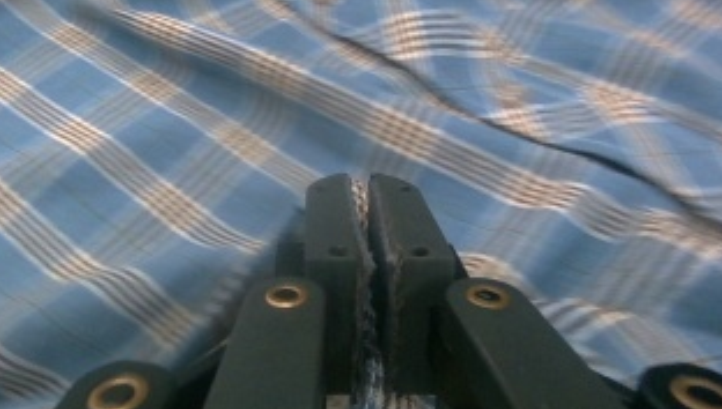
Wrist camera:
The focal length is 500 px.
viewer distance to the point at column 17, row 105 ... 18cm
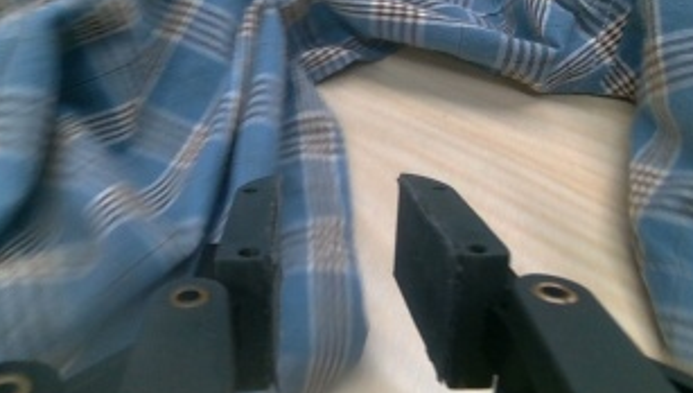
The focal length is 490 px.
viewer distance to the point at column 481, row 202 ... 17cm
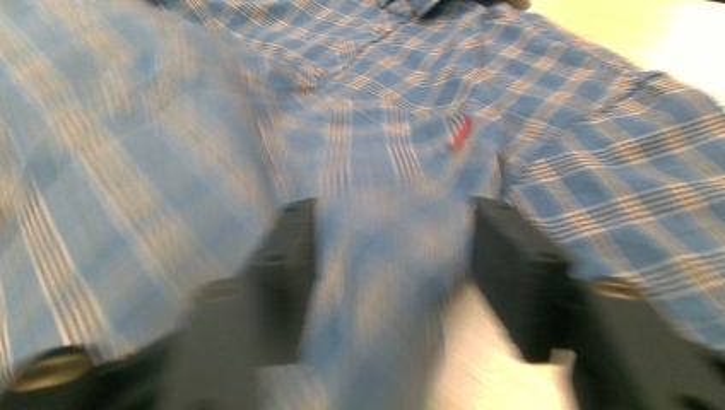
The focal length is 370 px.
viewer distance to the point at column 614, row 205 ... 23cm
